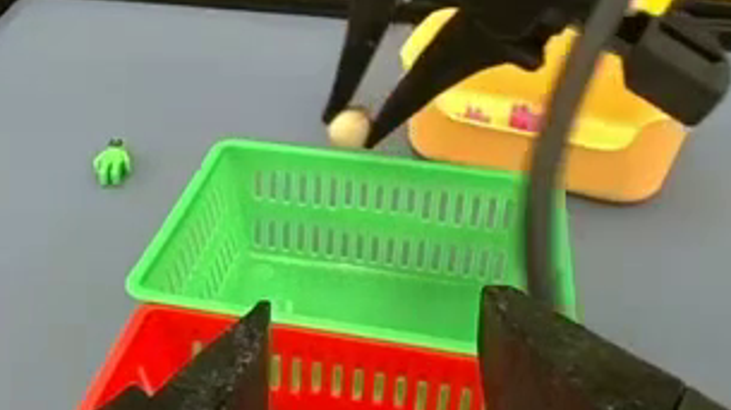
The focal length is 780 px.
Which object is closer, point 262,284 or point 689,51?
point 689,51

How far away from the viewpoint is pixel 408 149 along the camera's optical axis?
460 millimetres

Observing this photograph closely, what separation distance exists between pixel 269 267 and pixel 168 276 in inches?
3.17

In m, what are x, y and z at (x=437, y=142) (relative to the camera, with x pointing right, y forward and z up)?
(0.038, 0.434, 0.034)

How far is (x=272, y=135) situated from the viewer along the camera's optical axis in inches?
18.42

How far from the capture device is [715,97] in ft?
0.805

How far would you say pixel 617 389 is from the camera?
75mm

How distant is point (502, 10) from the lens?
0.659 feet

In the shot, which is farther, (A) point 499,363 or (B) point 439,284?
(B) point 439,284

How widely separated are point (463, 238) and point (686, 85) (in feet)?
0.432

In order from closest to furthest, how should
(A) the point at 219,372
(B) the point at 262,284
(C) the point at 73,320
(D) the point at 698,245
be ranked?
(A) the point at 219,372 → (C) the point at 73,320 → (B) the point at 262,284 → (D) the point at 698,245

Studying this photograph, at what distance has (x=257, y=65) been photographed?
0.543 m

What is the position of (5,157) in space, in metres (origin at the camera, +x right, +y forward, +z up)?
(-0.211, 0.436, 0.028)

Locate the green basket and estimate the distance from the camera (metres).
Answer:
(339,238), 0.363 metres

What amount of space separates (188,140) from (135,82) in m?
0.087

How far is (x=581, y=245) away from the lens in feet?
1.298

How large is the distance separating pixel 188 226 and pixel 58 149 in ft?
0.583

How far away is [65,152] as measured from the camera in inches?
17.38
